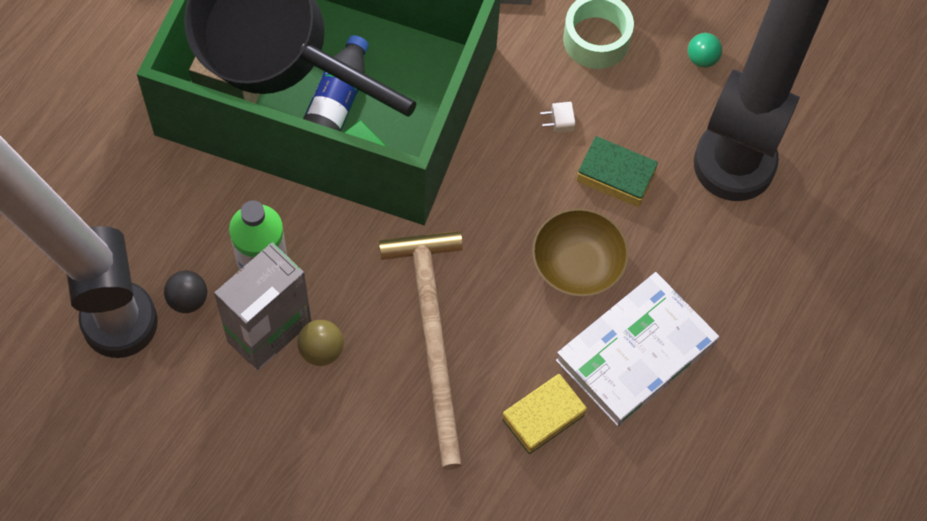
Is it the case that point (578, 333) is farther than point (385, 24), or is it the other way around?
point (385, 24)

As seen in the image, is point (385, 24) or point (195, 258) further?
point (385, 24)

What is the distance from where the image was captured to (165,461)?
7.315 feet

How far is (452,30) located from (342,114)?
21.0cm

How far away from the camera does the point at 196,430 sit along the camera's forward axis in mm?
2247

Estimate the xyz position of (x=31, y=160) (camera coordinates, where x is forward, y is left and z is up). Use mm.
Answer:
(2398, 595, 138)

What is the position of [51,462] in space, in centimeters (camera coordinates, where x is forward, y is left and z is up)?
(222.5, 52.6, -25.9)

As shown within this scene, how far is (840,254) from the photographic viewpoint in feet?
7.783

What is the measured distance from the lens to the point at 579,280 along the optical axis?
2.342 meters

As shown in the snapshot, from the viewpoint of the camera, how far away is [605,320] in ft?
7.517

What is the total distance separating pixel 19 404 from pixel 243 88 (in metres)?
0.506

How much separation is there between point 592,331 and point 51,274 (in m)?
0.726

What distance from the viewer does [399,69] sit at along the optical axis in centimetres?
246.8

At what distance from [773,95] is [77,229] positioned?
34.74 inches

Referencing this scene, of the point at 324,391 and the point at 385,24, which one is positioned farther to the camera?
the point at 385,24

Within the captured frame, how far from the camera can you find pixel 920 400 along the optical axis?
7.512 feet

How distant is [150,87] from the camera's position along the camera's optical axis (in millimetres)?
2283

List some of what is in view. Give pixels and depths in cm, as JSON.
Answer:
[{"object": "bowl", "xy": [580, 252], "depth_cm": 235.9}, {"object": "plug", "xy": [561, 117], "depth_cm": 241.7}]
